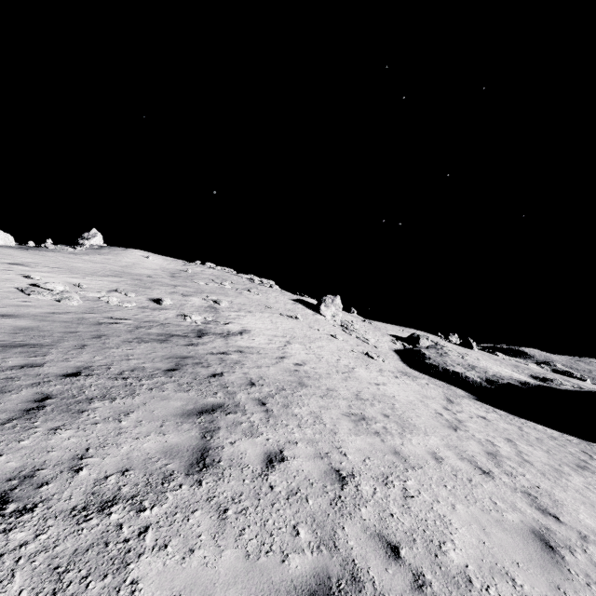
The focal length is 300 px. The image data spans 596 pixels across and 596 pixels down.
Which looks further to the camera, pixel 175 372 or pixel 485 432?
pixel 485 432

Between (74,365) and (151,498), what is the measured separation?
200 inches

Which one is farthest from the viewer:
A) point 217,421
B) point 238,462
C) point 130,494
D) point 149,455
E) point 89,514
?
point 217,421

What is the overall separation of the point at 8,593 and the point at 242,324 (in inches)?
721

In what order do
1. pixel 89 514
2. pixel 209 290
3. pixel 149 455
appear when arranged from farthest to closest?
pixel 209 290 → pixel 149 455 → pixel 89 514

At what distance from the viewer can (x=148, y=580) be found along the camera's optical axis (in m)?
2.52

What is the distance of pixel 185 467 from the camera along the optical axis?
4098 mm

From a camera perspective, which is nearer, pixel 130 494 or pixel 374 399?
pixel 130 494

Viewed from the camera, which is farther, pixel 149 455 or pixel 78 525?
pixel 149 455

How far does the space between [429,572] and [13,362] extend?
848 centimetres

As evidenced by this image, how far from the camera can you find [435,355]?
30984 mm

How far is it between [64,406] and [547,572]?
24.2 ft

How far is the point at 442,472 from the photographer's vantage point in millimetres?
5980

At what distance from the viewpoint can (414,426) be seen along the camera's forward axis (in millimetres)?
8672

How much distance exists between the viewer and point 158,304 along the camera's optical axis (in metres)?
19.1

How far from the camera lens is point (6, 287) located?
14148 millimetres

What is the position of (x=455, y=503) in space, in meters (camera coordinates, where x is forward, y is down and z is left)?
(4.89, 3.37, -2.59)

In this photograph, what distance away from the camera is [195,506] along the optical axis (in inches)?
136

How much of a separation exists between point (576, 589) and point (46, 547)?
5.82 metres

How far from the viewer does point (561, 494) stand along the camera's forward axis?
6.47m

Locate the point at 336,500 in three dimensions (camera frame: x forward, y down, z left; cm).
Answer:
(410, 279, -53)

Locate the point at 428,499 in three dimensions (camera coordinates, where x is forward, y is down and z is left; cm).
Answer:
(477, 323, -209)

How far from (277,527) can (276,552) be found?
1.11 feet
